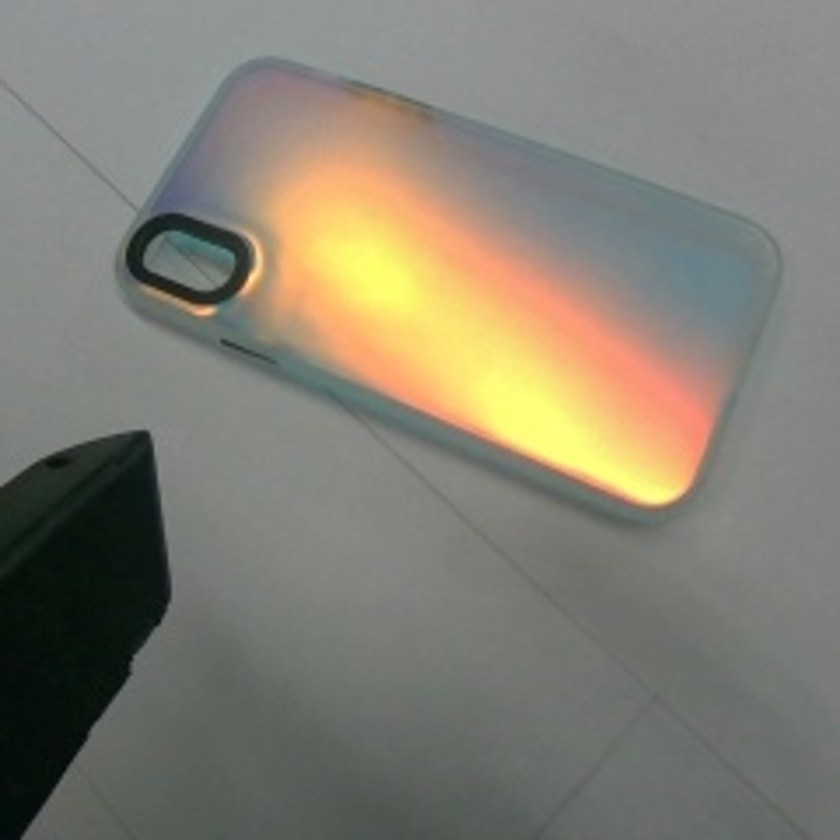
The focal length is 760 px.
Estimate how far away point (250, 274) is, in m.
0.177
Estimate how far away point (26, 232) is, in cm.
19.8
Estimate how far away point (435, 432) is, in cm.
17.1
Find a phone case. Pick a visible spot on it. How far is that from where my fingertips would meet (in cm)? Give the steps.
Where the fingertips would meet: pixel (528, 463), depth ≈ 11.2 cm
Phone case: pixel (456, 274), depth ≈ 17.9 cm
Ahead = object depth - fingertip depth = 17.9 - 11.2 = 6.7 cm
Right of the fingertips ≈ -1.1 cm
Down from the fingertips ≈ -4.0 cm
Total distance = √(ahead² + right² + down²) = √(6.7² + (-1.1)² + (-4.0)²) = 7.9 cm
